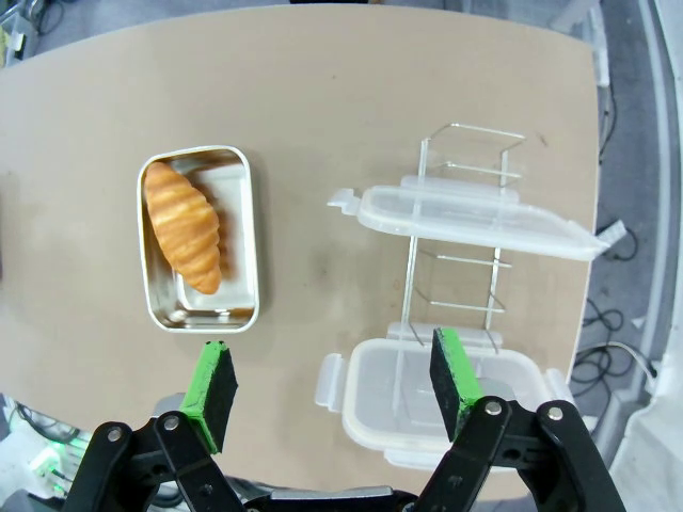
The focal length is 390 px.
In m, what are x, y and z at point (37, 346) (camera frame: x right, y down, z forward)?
(-0.493, 0.133, 0.471)

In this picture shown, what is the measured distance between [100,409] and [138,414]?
2.92 inches

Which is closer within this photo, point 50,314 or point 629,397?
point 50,314

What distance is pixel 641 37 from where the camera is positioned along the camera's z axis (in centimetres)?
114.3

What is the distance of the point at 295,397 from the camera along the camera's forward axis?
1.390ft

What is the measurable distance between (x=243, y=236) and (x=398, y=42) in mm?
283

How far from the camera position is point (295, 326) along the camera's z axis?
419 mm

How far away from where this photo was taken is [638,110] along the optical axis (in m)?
1.188

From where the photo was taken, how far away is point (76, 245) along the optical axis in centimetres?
44.8

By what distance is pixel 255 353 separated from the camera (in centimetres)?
42.7

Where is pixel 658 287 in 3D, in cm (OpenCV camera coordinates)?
(129.2, 10.0, 122.8)

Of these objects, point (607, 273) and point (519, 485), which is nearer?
point (519, 485)

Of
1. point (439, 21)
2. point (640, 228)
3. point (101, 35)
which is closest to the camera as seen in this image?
point (439, 21)

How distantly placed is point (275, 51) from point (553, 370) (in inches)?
18.98

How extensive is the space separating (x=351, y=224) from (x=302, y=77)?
0.178 metres

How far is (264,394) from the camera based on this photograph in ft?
1.405

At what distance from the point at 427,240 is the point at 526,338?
16.1 centimetres

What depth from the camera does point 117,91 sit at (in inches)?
16.87

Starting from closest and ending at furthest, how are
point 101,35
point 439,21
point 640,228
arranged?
point 439,21, point 101,35, point 640,228

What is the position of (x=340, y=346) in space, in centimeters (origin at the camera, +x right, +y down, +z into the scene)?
(-0.5, 9.0, 41.6)

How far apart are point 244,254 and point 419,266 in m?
0.191

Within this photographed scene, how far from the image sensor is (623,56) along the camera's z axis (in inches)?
46.16

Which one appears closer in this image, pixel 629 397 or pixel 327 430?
pixel 327 430
